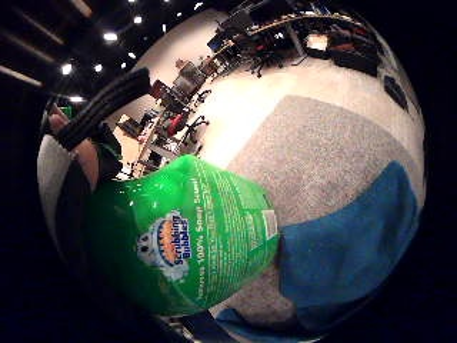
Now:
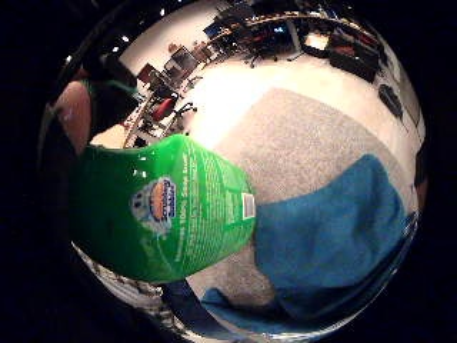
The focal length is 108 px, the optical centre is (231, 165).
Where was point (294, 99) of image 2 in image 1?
[309, 106]
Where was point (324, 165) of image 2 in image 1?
[351, 176]
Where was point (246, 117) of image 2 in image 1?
[262, 129]
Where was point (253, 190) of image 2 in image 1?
[276, 210]
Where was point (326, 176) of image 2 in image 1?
[353, 189]
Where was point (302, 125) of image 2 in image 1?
[322, 134]
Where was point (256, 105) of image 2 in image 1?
[271, 115]
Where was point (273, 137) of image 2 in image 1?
[294, 150]
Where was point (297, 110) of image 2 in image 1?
[315, 118]
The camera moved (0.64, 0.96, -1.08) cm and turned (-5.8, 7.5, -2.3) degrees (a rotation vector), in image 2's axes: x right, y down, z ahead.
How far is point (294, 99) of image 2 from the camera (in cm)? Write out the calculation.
Match in image 1: (309, 106)
Lens distortion: too large to triangulate
Depth by eye ≈ 16.4 cm
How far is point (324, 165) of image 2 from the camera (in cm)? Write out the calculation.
Match in image 1: (351, 176)
Lens distortion: too large to triangulate
Depth by eye ≈ 11.0 cm
